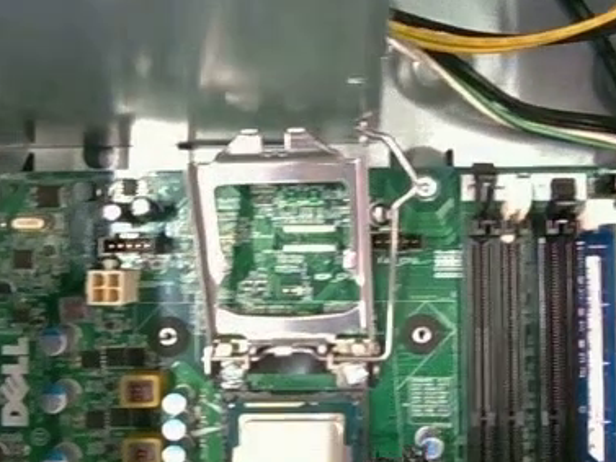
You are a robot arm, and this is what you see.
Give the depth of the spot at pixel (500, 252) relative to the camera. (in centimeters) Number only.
18.2
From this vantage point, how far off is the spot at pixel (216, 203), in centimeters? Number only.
17.9
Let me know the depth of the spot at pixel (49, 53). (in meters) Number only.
0.110
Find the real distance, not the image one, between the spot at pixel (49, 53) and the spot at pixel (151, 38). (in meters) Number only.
0.020
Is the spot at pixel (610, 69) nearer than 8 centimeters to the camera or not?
no
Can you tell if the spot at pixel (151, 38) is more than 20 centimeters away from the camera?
no
